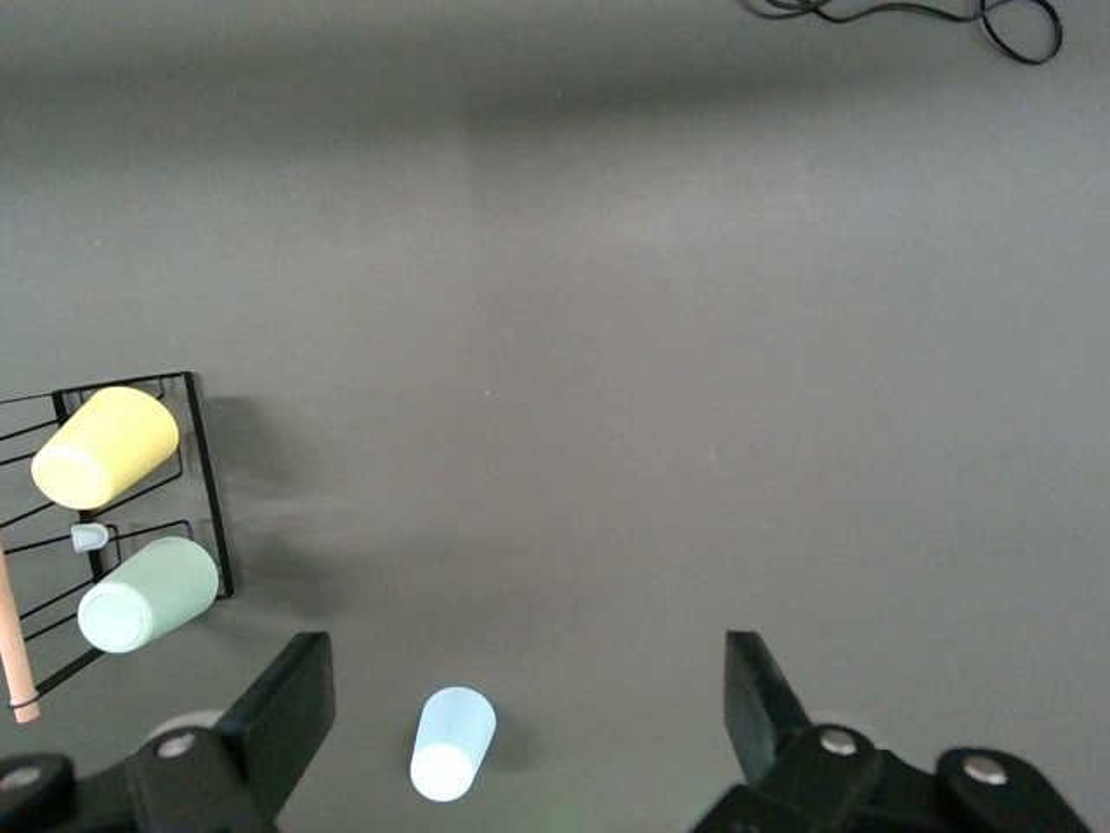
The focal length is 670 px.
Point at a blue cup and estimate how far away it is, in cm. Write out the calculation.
Location: (455, 745)
Edges: (432, 800), (469, 688)
Apparent span = sqrt((469 - 432)^2 + (800 - 688)^2) = 118 px
True span ≈ 10.7 cm
Distance from the camera = focal length * true span / apparent span = 670 * 10.7 / 118 = 60.8 cm
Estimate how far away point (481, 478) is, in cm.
64.4
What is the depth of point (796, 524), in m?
0.64
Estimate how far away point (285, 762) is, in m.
0.12
